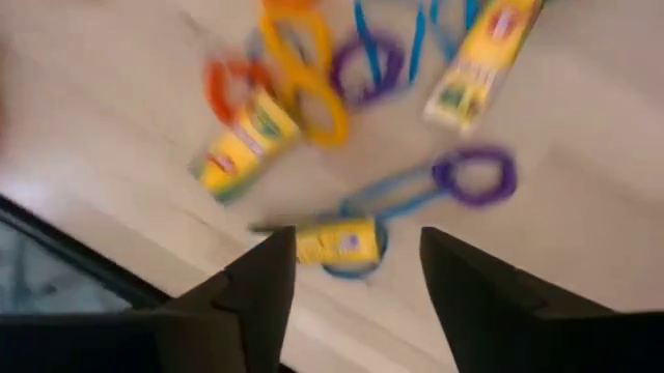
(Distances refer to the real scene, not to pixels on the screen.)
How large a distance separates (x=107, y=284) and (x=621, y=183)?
0.435 metres

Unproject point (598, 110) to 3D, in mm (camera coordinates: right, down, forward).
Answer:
(170, -48, 212)

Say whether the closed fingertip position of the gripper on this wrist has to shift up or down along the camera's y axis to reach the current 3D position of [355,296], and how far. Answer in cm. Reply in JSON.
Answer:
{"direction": "down", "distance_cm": 7.5}

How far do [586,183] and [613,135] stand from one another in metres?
0.034

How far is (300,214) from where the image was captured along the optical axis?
27.1cm

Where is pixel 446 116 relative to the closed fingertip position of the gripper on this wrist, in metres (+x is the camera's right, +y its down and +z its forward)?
(0.062, -0.062, 0.102)

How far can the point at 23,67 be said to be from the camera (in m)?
0.283

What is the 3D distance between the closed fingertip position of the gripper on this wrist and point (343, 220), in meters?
0.149

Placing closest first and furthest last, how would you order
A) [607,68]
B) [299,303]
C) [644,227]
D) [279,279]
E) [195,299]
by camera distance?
1. [195,299]
2. [279,279]
3. [607,68]
4. [644,227]
5. [299,303]

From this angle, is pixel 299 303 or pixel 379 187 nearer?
pixel 379 187

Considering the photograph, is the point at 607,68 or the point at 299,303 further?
the point at 299,303

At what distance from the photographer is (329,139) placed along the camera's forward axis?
243mm

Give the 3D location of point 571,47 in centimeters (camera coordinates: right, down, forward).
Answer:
(14.9, -8.6, 20.6)

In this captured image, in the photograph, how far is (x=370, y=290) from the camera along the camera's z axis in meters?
0.279

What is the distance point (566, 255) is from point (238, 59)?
27.7cm

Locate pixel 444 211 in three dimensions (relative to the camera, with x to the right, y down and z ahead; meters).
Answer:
(0.084, 0.019, 0.249)

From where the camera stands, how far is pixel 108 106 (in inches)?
10.93

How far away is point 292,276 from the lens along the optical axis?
3.88 inches

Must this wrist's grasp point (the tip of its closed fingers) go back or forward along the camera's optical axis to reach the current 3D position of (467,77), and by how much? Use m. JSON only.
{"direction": "forward", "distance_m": 0.091}

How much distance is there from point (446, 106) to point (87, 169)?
305mm

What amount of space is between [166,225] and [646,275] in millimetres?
375

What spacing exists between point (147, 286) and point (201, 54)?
0.734 feet

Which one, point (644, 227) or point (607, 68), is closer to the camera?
point (607, 68)

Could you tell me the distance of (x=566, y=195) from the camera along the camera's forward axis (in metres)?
0.230

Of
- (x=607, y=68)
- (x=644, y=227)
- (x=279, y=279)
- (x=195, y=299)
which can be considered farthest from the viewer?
(x=644, y=227)

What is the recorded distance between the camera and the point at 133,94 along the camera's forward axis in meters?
0.270

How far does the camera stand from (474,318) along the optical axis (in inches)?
2.99
